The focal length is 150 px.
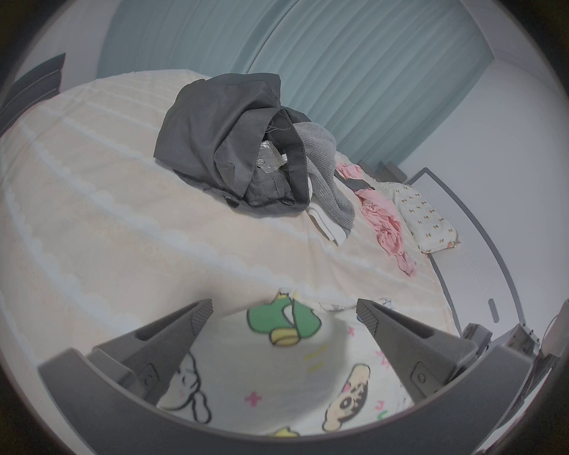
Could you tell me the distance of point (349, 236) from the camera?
0.946 feet

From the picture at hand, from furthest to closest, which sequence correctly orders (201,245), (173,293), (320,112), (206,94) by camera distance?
(320,112)
(206,94)
(201,245)
(173,293)

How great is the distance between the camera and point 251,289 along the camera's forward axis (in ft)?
0.428

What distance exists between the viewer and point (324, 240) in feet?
0.766

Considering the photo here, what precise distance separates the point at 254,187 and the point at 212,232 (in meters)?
0.065

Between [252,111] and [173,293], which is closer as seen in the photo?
[173,293]

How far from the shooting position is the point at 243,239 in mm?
157

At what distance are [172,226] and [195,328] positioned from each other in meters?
0.092

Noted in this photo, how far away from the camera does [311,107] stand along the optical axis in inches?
40.98

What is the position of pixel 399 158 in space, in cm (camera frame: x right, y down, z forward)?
(126.9, -76.7, 135.8)

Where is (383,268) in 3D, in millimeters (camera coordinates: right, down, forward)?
(220, 89, 296)

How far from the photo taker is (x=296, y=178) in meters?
0.219

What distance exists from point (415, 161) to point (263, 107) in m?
1.778

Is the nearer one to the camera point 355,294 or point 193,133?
point 193,133

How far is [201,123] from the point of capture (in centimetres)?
13.5

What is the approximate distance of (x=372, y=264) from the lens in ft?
0.897

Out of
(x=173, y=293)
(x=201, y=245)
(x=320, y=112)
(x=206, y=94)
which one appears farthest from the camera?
(x=320, y=112)

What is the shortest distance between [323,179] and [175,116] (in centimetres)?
22.4

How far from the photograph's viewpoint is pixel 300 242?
0.658 ft

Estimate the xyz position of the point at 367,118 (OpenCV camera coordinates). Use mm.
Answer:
(732, -957, 1075)

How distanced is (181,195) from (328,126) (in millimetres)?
1409

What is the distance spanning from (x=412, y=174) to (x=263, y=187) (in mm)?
1725

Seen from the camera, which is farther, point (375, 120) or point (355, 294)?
point (375, 120)
